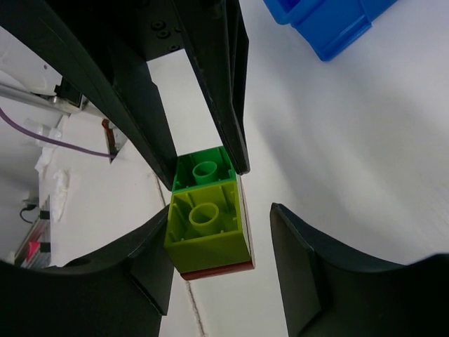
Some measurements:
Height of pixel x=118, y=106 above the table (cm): 21.4
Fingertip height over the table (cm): 15.3
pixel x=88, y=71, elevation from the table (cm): 22.9
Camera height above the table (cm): 26.3
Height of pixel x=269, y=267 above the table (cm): 0.0
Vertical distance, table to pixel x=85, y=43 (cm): 23.4
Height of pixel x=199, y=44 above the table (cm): 20.4
